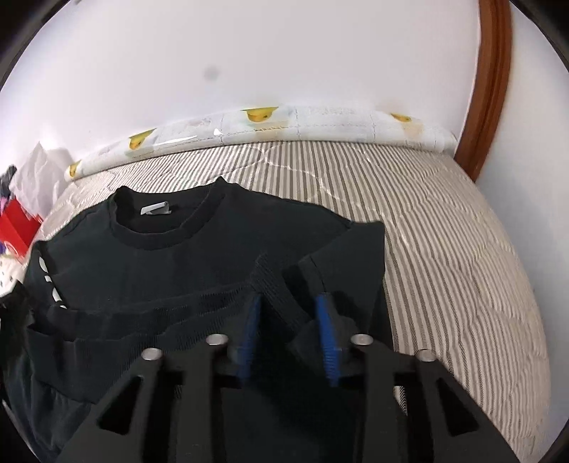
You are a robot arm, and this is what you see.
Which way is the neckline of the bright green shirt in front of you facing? The shirt is black, not bright green, and its neckline is at the far end, away from you.
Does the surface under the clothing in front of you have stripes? Yes, it does.
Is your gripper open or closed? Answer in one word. Open
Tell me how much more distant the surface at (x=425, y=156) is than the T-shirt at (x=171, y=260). 13.7 cm.
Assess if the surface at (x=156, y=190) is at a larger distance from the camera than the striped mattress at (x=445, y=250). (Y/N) Y.
